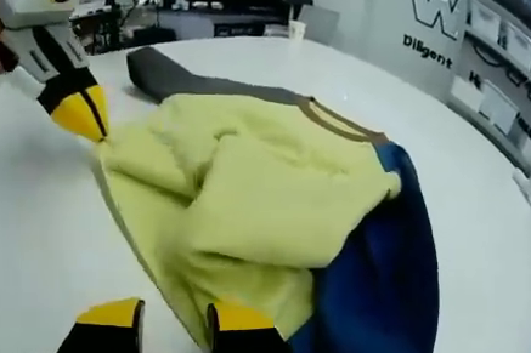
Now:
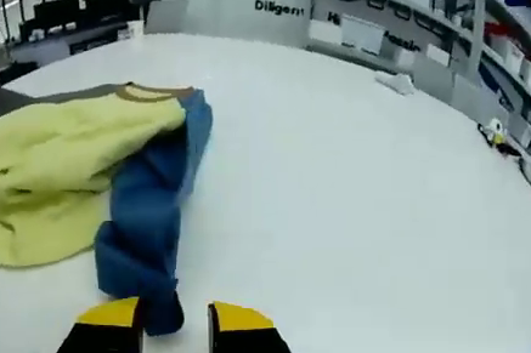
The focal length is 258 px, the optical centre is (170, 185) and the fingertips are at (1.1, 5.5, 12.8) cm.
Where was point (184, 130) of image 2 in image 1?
[401, 206]
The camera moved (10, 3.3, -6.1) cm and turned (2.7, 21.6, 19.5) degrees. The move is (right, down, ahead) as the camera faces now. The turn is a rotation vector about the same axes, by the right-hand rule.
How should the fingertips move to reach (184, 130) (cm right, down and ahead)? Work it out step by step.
Match in image 1: (401, 206)
Lens distortion: too large to triangulate
Depth by eye ≈ 26.9 cm
Right of the camera = (x − centre x) × depth / focal length = (184 − 170) × 26.9 / 258 = 1.5 cm
Down from the camera = (y − centre y) × depth / focal length = (130 − 185) × 26.9 / 258 = -5.7 cm
From the fingertips = (right, down, depth) − fingertips = (1.5, -5.7, 26.9) − (1.1, 5.5, 12.8) = (0.4, -11.2, 14.1) cm
Between the fingers? no
